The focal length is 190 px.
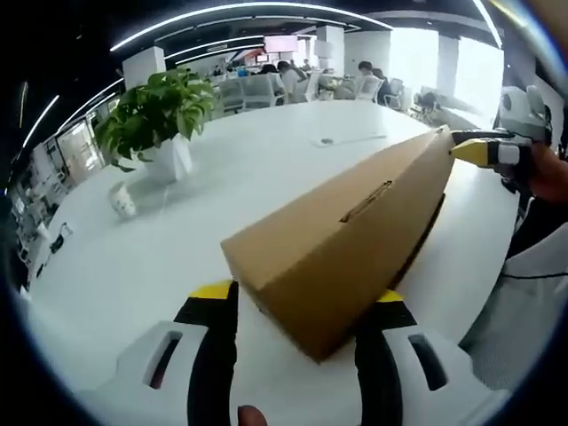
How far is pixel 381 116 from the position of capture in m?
0.808

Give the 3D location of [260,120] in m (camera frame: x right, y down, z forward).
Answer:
(-0.145, -0.392, 0.789)

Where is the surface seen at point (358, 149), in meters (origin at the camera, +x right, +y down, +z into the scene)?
(0.200, -0.170, 0.523)

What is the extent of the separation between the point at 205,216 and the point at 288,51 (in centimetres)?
346.0

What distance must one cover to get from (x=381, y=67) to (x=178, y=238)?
19.615ft

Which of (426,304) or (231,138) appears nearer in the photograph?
(426,304)

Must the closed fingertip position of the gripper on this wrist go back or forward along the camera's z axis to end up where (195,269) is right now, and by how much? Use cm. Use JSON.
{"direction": "forward", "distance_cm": 13.8}

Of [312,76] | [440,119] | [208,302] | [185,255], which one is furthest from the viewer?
[440,119]

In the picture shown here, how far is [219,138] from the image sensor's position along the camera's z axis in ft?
2.192

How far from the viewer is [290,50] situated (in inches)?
97.14

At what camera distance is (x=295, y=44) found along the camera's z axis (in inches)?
95.20

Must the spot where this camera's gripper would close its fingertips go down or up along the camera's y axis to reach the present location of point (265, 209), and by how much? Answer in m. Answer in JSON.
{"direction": "up", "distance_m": 0.045}

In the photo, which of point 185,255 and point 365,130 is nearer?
point 185,255

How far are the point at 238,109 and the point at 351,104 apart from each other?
2099 millimetres

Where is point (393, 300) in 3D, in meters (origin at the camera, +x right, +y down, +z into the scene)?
(0.053, 0.049, 0.080)

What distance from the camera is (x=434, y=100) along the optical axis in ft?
9.520

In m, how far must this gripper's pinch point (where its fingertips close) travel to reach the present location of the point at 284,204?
0.244

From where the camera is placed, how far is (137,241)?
30.2 centimetres

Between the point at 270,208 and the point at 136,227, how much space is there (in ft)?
1.095

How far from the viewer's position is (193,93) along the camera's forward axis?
0.388 metres

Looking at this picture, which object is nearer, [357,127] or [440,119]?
[357,127]

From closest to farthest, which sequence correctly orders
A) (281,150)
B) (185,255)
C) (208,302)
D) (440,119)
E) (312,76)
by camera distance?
(208,302), (185,255), (281,150), (312,76), (440,119)

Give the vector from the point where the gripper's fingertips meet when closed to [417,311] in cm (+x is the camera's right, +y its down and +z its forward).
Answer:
(17.6, 9.4, 6.3)

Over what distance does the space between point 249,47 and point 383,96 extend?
475.5cm

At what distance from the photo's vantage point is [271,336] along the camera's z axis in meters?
0.189

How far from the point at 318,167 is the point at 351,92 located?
9.475 ft

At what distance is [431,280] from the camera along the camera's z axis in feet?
0.709
